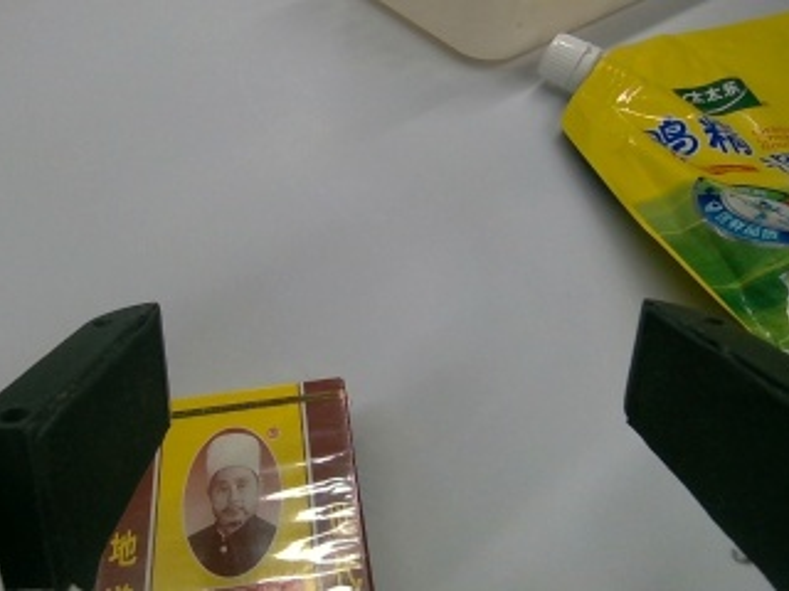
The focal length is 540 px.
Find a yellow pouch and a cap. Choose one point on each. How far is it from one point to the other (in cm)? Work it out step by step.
Yellow pouch: at (711, 121), depth ≈ 21.2 cm
Cap: at (570, 55), depth ≈ 22.7 cm
Gap in the image plane ≈ 6.0 cm
Depth gap = 22.7 − 21.2 = 1.5 cm
Total distance = √(gap in the image plane² + depth gap²) = √(6.0² + 1.5²) = 6.2 cm
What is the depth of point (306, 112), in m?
0.245
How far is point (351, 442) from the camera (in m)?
0.128
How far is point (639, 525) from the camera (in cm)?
13.5
